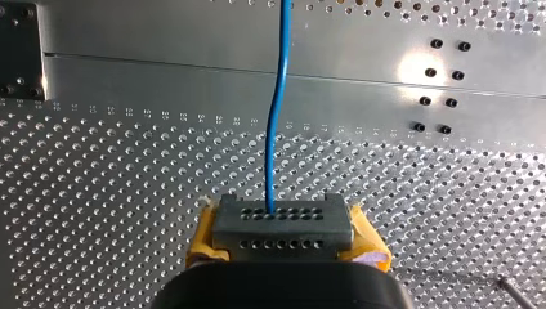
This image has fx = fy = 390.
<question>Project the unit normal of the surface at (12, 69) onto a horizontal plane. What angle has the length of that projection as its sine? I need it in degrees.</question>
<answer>3 deg</answer>
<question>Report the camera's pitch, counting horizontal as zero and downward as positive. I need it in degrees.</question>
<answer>74 deg</answer>
